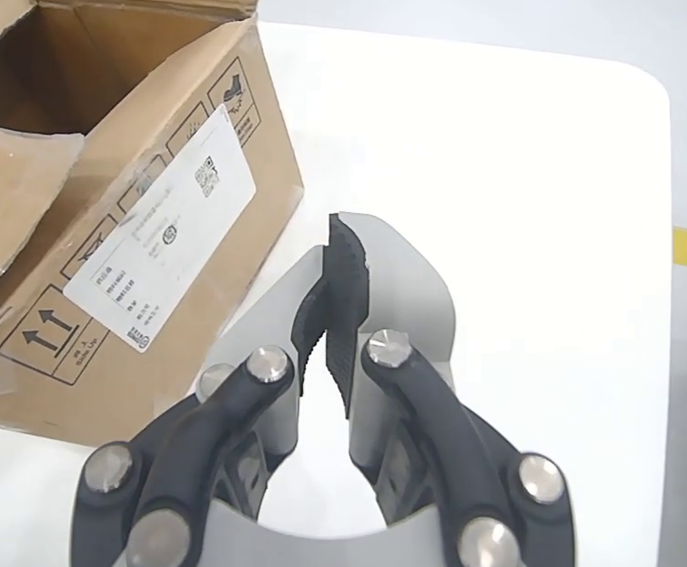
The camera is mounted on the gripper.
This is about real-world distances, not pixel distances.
- direct distance the spot at (121, 365)–the spot at (47, 555): 15 centimeters
- foreground pick, the spot at (47, 555) vs the spot at (121, 365): the spot at (121, 365)
- farther from camera (the spot at (28, 324) vs the spot at (590, 343)): the spot at (590, 343)
- spatial distance the spot at (457, 122) to the spot at (28, 324): 36 centimeters
- real distance the spot at (590, 343) to the spot at (626, 169): 16 centimeters
- camera depth of the spot at (626, 169): 35 centimeters
